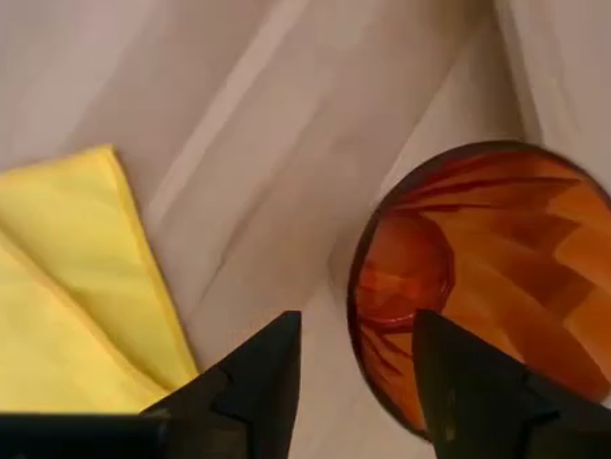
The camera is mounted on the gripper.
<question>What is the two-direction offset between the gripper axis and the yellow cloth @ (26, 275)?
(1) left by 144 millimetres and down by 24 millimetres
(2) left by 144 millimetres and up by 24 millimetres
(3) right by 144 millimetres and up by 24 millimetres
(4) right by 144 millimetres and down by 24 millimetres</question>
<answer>1</answer>
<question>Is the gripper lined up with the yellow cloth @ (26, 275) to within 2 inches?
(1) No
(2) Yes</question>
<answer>1</answer>
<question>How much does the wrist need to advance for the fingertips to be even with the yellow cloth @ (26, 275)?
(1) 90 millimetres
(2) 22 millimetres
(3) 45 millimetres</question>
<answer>1</answer>
